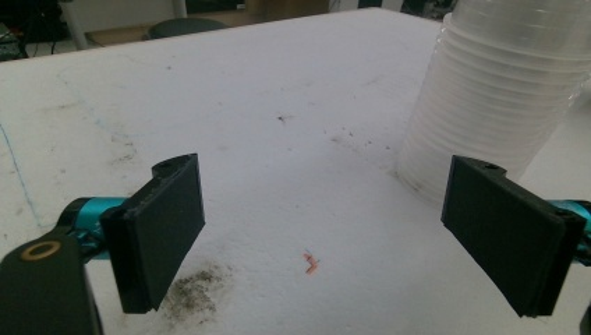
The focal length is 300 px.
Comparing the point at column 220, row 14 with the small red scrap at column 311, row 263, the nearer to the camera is the small red scrap at column 311, row 263.
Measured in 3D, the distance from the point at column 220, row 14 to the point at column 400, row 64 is 1.996 m.
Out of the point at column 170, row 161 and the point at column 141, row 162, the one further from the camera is the point at column 141, row 162.
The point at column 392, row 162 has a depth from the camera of 0.218 m.
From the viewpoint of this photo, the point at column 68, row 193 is 0.162 m away.
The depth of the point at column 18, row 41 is 1.322 m.
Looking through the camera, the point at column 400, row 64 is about 0.394 m away.
